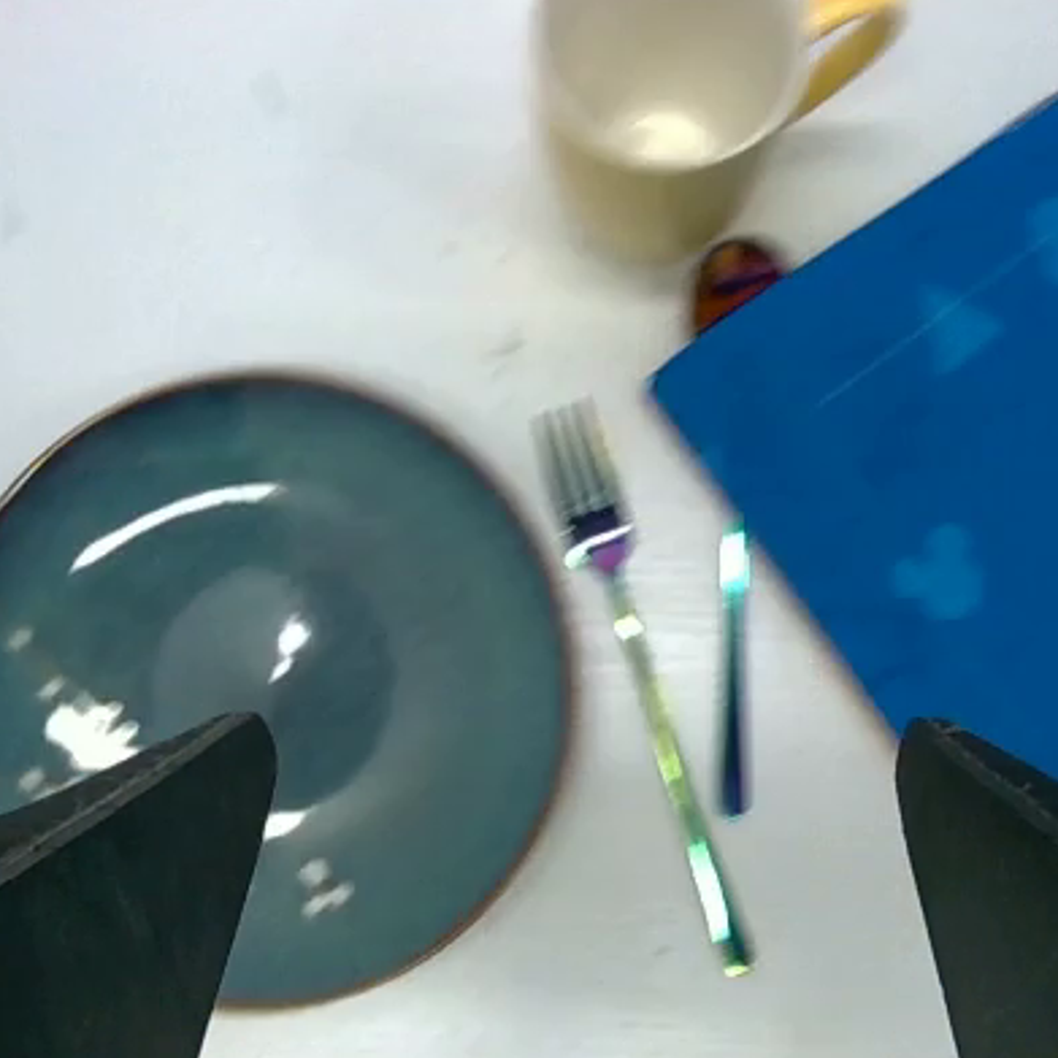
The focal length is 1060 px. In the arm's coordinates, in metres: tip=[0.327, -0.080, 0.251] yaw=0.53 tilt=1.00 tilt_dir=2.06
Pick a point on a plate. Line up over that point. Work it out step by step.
Plate: pixel (258, 680)
Going straight down, the gripper lands at: (569, 737)
Error right in the picture ≈ -0.109 m
Error up in the picture ≈ 0.020 m
Picture right, in the arm's axes = (cos(yaw), sin(yaw)) = (cos(0.53), sin(0.53)) = (0.863, 0.506)
Picture up, in the arm's axes = (-sin(yaw), cos(yaw)) = (-0.506, 0.863)
Move = error right × picture right + error up × picture up = -0.109 × (0.863, 0.506) + 0.020 × (-0.506, 0.863) = (-0.104, -0.038) m
Target = tip + move = (0.327, -0.080) + (-0.104, -0.038) = (0.223, -0.118) m
Length of the move = √((-0.104)² + (-0.038)²) = 0.111 m
Lined up before moving (within 0.02 m)? 0.111 ≥ 0.02, so no
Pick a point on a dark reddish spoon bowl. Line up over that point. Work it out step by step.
Dark reddish spoon bowl: pixel (731, 277)
Going straight down, the gripper lands at: (569, 737)
Error right in the picture ≈ 0.056 m
Error up in the picture ≈ 0.162 m
Picture right, in the arm's axes = (cos(yaw), sin(yaw)) = (cos(0.53), sin(0.53)) = (0.863, 0.506)
Picture up, in the arm's axes = (-sin(yaw), cos(yaw)) = (-0.506, 0.863)
Move = error right × picture right + error up × picture up = 0.056 × (0.863, 0.506) + 0.162 × (-0.506, 0.863) = (-0.034, 0.168) m
Target = tip + move = (0.327, -0.080) + (-0.034, 0.168) = (0.293, 0.088) m
Length of the move = √((-0.034)² + 0.168²) = 0.171 m
Lined up before moving (within 0.02 m)? 0.171 ≥ 0.02, so no
